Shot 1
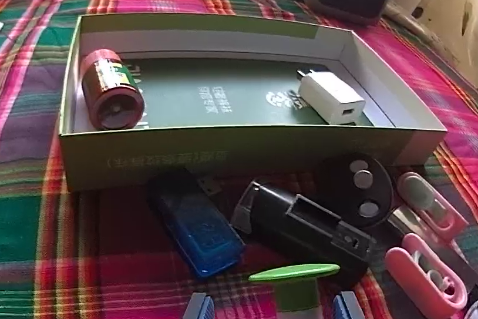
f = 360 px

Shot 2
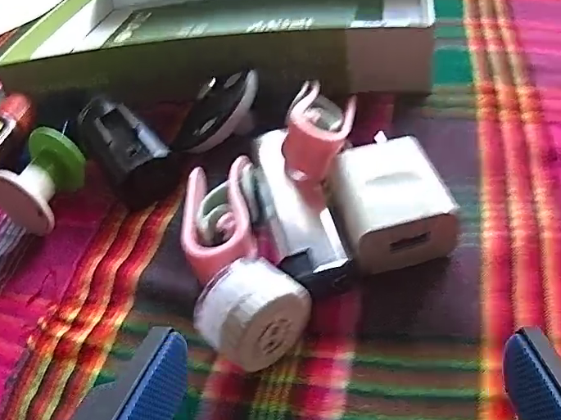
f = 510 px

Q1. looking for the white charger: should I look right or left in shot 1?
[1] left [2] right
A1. 2

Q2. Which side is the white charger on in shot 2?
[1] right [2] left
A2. 1

